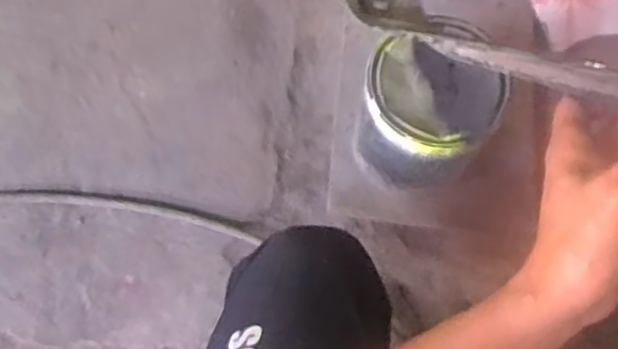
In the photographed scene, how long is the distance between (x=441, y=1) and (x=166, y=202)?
504 millimetres

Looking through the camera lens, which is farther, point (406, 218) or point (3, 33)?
point (3, 33)

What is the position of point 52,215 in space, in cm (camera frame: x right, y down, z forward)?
(-35.0, 5.5, 89.3)

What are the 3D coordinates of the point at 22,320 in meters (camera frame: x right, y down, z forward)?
(-0.384, 0.196, 0.879)

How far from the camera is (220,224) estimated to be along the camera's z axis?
890 millimetres

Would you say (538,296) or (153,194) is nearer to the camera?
(538,296)

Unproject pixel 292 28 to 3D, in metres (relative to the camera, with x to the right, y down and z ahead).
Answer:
(-0.025, -0.225, 1.001)

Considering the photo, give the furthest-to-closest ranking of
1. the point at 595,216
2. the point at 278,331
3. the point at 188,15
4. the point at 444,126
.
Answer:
the point at 188,15 > the point at 444,126 > the point at 278,331 > the point at 595,216

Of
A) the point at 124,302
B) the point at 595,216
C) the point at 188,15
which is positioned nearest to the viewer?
the point at 595,216

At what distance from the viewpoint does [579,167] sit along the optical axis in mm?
363

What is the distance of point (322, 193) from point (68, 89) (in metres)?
0.396

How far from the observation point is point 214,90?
3.129 feet

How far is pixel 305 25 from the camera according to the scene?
3.296ft

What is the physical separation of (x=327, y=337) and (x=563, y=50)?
592mm

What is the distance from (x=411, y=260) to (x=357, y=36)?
0.328m

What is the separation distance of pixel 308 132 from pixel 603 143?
1.881 feet

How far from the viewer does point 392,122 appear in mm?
704

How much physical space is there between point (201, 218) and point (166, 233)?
0.166 ft

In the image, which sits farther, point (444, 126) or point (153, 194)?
point (153, 194)

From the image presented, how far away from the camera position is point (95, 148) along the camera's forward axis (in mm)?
922

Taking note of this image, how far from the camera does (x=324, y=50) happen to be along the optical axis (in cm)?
100.1

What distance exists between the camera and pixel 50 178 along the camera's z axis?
91.1 centimetres

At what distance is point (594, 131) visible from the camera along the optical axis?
0.412 metres
